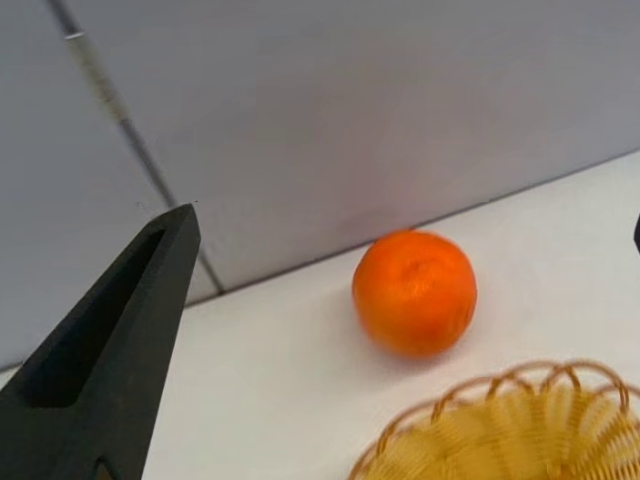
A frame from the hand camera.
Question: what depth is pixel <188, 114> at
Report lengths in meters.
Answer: 0.271 meters

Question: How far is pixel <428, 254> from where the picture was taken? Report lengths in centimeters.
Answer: 33.6 centimeters

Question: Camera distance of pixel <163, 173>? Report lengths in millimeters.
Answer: 298 millimeters

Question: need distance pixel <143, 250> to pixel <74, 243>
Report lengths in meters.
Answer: 0.236 meters

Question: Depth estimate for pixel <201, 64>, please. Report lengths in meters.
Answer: 0.249 meters

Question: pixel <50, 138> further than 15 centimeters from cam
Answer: yes

